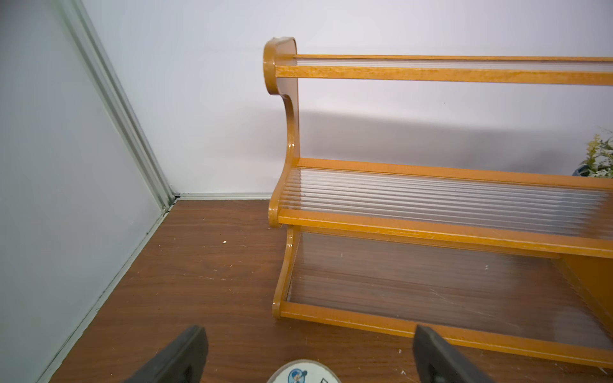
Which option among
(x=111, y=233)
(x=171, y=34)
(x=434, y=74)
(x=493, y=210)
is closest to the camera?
(x=434, y=74)

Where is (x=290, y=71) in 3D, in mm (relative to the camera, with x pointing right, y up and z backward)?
(-15, 112, -188)

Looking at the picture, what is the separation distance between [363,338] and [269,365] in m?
0.131

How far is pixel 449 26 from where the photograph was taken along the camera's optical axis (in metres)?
0.363

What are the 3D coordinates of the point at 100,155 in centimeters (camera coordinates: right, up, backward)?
(-39.9, 9.5, -41.4)

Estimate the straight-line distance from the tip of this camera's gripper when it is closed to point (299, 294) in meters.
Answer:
0.261

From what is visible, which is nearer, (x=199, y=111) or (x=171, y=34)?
(x=171, y=34)

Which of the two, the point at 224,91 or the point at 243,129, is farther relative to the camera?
the point at 243,129

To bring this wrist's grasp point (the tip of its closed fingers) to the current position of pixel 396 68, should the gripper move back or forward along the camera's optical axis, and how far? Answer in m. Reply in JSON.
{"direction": "forward", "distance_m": 0.084}

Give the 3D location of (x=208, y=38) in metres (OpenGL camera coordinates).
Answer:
(-0.177, 0.283, -0.384)

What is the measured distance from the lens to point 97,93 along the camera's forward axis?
0.408 m

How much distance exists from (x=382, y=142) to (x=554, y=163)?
0.405 meters

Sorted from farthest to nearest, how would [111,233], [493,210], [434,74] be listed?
[111,233] > [493,210] > [434,74]

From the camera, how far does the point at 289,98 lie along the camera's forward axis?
25.3 centimetres

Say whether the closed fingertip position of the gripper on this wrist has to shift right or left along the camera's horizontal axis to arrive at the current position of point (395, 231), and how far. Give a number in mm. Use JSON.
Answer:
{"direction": "right", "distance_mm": 95}

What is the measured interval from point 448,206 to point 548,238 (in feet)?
0.305

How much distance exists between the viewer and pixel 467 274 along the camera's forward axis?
0.359 meters

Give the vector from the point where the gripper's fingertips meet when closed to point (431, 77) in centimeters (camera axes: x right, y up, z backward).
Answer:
(10.3, 15.2, -8.3)

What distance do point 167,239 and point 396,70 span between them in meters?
0.490

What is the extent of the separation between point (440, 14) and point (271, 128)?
0.350 meters

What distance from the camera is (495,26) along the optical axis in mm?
361

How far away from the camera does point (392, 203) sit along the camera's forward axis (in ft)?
0.876

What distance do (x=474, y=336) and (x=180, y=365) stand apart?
13.93 inches

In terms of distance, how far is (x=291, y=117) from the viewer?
0.281 m

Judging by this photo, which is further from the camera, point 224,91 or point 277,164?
point 277,164

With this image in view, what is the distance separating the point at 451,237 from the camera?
0.226 m

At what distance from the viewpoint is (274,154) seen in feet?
1.705
